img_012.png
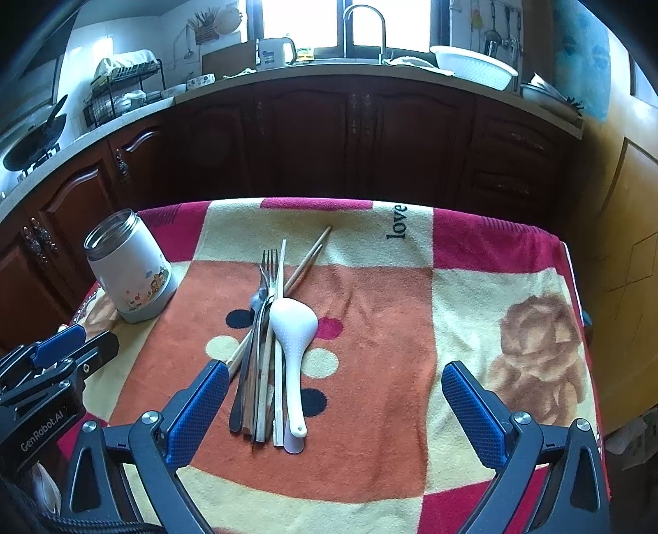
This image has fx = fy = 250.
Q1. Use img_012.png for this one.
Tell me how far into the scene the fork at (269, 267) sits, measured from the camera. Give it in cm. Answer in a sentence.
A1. The depth is 29.5 cm.

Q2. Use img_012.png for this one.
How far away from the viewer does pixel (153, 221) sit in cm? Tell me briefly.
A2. 36.7 cm, roughly.

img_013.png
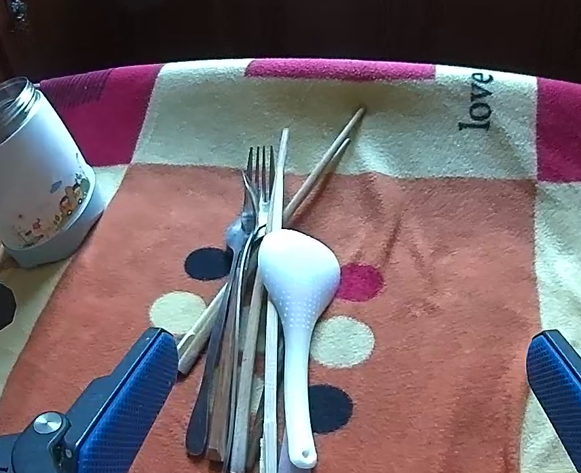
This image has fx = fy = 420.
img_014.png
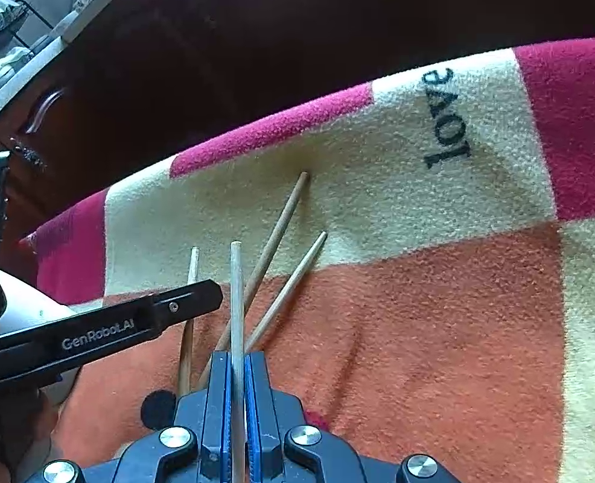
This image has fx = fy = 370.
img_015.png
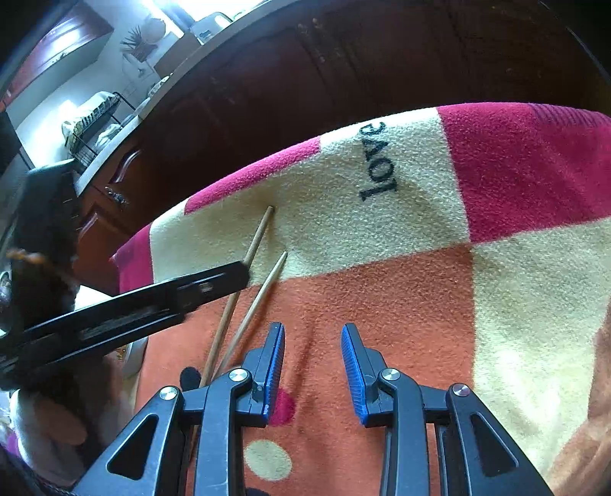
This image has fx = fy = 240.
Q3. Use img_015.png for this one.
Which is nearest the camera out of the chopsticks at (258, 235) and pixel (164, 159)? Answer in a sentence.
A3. The chopsticks at (258, 235) are nearer the lens.

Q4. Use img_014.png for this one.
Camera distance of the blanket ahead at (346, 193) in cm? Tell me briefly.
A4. Somewhere near 20.2 cm.

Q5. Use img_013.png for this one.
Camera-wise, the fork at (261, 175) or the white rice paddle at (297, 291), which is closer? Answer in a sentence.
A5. The white rice paddle sits closer.

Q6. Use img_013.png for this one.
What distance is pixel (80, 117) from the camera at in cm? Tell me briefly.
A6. Around 39.0 cm.

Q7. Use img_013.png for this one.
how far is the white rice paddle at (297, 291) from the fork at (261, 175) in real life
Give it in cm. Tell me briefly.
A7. Somewhere around 9.8 cm.

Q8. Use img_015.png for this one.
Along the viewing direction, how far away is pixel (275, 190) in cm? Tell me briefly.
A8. 17.0 cm, roughly.

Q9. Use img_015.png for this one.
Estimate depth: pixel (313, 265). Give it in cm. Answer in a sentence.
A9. The depth is 15.9 cm.

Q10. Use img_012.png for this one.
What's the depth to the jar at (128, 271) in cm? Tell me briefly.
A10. Close to 22.5 cm.

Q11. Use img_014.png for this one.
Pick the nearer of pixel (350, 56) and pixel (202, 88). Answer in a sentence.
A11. That's pixel (350, 56).

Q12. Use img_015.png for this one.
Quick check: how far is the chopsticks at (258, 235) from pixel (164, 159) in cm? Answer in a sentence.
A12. I'd say 104.1 cm.

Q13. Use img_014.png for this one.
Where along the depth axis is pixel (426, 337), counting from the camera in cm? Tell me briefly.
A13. Depth: 15.4 cm.

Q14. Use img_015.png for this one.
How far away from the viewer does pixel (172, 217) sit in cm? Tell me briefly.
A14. Roughly 23.5 cm.

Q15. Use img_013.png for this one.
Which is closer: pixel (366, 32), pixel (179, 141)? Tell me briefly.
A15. Pixel (179, 141), by the look of it.

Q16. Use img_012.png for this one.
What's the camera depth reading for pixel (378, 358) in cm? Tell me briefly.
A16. 24.1 cm.

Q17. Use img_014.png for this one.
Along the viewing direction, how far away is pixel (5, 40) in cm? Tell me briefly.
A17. 102.9 cm.

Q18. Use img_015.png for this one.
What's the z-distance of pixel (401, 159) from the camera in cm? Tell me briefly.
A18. Estimated at 12.3 cm.

